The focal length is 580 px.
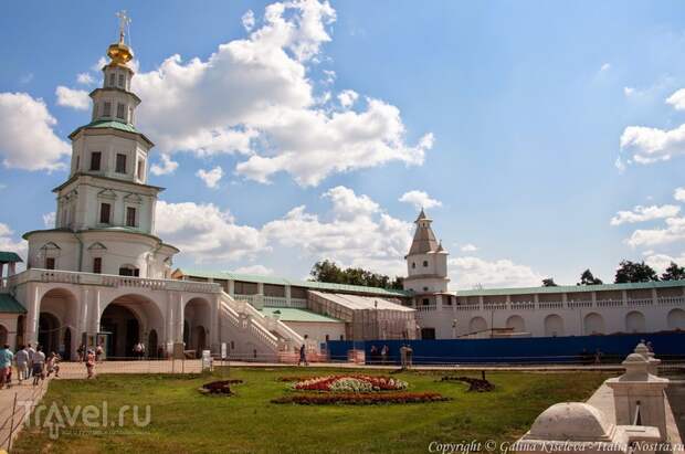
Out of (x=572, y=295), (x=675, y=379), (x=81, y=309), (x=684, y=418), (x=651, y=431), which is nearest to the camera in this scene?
(x=651, y=431)

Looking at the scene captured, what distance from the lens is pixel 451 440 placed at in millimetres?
11320

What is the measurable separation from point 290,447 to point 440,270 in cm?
5927

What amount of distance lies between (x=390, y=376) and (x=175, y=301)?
66.2ft

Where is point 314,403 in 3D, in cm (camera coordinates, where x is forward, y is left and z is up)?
(1733, 84, -529)

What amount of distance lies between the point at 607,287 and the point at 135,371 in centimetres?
4963

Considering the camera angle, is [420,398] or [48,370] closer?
[420,398]

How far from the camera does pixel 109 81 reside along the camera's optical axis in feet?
157

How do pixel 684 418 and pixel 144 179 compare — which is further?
pixel 144 179

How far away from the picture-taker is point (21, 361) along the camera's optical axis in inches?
837

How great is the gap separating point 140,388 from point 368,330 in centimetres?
3204

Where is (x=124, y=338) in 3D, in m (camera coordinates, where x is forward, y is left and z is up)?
(44.50, 16.75, -8.57)

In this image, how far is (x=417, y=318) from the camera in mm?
65000

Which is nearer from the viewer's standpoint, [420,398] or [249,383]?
[420,398]

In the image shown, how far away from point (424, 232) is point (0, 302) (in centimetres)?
4832

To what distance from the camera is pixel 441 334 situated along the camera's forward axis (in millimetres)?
63531

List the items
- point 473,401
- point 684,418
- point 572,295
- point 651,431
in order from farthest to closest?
1. point 572,295
2. point 473,401
3. point 684,418
4. point 651,431

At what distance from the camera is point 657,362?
16531mm

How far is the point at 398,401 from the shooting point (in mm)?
17438

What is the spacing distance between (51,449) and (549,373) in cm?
2270

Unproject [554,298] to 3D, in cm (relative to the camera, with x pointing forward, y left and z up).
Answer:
(6250, -2282, -774)

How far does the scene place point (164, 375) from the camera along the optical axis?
26.6 metres

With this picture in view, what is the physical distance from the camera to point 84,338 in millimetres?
36125
